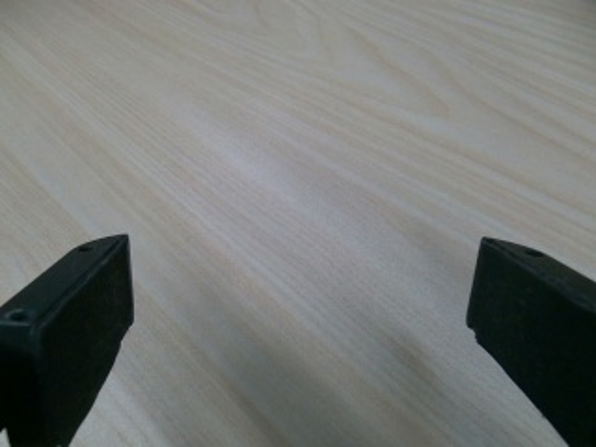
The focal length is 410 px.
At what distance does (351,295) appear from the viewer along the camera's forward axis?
13.5 centimetres

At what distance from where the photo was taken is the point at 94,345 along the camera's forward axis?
0.238ft

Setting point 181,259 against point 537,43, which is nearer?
point 181,259

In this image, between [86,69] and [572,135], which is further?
[86,69]

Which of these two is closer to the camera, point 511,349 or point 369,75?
point 511,349

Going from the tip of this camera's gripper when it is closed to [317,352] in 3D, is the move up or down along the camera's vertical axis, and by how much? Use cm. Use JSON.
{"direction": "down", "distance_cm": 3.4}

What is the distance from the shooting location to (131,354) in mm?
126

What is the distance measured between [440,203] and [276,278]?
0.065 metres

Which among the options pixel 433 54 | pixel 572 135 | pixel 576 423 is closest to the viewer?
pixel 576 423

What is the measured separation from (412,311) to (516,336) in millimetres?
50

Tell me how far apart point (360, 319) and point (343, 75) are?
0.109m

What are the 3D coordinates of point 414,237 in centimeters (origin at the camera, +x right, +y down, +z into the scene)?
(4.0, 0.5, 14.4)

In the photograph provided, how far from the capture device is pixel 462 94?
17.5cm

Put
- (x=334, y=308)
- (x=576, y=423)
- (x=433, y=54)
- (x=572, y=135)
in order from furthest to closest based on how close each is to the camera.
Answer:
(x=433, y=54) → (x=572, y=135) → (x=334, y=308) → (x=576, y=423)

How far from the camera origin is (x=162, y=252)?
0.470ft

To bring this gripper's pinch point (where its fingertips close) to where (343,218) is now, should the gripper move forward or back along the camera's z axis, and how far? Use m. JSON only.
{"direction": "forward", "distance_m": 0.036}

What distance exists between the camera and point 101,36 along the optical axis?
20.2 centimetres

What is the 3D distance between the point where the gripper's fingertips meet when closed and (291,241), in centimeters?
3.2

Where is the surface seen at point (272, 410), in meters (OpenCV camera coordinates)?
(-0.008, 0.055, 0.119)

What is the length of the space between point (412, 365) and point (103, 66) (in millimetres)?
189

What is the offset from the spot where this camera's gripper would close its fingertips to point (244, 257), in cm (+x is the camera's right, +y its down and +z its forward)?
(-1.7, 0.6, 2.9)

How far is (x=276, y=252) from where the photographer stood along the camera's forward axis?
143 mm

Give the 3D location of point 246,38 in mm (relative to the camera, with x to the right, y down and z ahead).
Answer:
(-25, -91, 196)

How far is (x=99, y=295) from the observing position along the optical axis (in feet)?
0.246

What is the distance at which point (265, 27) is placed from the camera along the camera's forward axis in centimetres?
20.0

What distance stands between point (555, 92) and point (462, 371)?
123mm
